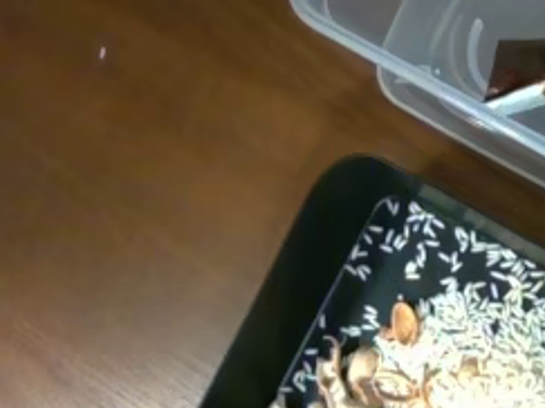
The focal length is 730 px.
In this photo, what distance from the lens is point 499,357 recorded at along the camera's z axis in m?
0.292

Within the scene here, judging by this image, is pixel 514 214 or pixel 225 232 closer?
pixel 514 214

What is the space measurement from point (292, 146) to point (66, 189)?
0.154m

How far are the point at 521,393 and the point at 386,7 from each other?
0.542 ft

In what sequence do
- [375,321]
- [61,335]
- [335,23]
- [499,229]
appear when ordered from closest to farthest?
1. [335,23]
2. [499,229]
3. [375,321]
4. [61,335]

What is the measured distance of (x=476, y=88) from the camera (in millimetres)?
312

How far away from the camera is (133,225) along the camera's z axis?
16.71 inches

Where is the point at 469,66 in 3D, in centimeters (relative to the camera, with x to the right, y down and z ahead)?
(8.7, -6.1, 31.6)

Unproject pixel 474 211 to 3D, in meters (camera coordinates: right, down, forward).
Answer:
(0.086, 0.003, 0.304)

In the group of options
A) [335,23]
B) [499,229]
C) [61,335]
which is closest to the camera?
[335,23]

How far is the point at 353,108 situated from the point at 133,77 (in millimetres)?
144

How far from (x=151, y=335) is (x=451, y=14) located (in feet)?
0.740

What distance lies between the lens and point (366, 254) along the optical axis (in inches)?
13.25

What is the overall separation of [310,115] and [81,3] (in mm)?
181

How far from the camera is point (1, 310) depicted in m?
0.475

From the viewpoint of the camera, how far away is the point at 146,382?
40.3cm

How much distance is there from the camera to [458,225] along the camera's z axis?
0.314m

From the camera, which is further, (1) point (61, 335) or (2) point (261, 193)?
(1) point (61, 335)

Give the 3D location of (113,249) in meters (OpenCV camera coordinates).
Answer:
(-0.084, 0.026, 0.430)

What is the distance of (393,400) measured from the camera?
1.029ft

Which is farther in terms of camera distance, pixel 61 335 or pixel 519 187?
pixel 61 335

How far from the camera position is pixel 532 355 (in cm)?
28.4

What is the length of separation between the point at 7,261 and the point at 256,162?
0.183 metres
